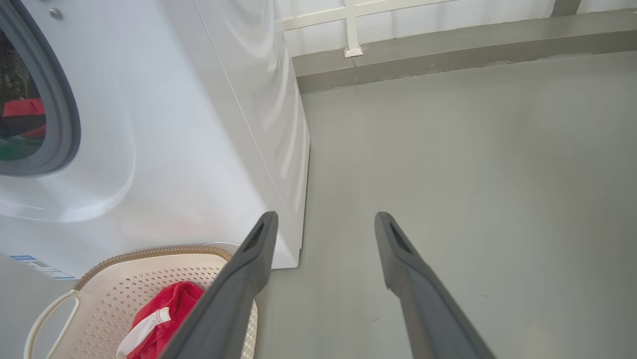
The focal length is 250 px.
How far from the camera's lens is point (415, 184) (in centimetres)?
61.0

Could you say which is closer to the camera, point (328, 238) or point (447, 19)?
point (328, 238)

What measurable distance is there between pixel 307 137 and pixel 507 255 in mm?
576

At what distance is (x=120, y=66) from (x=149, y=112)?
0.146 feet

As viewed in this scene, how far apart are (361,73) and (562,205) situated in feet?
2.607

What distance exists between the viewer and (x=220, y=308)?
0.211 ft

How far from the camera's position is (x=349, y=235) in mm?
546

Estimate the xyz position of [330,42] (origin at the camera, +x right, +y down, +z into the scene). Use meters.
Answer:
(0.061, -0.715, 1.094)

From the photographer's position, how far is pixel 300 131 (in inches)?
25.76

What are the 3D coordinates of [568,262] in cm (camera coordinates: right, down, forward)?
(46.0, 11.5, 42.2)

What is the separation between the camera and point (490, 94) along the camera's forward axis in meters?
0.812

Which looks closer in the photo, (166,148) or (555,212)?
(166,148)

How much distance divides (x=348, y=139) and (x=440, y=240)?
0.428 metres

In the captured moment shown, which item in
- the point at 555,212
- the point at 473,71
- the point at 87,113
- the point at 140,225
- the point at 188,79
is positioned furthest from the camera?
the point at 473,71

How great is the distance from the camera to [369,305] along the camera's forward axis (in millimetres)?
440

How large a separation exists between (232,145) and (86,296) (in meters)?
0.401

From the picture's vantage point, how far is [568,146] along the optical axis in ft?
1.973

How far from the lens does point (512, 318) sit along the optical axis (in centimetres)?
38.5

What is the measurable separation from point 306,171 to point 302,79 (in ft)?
1.769

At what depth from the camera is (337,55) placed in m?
1.073

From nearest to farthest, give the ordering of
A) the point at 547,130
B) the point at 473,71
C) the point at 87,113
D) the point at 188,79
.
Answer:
the point at 188,79 < the point at 87,113 < the point at 547,130 < the point at 473,71

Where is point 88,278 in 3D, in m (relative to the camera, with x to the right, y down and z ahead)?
(-0.391, 0.136, 0.404)

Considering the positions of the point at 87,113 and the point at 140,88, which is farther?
the point at 87,113
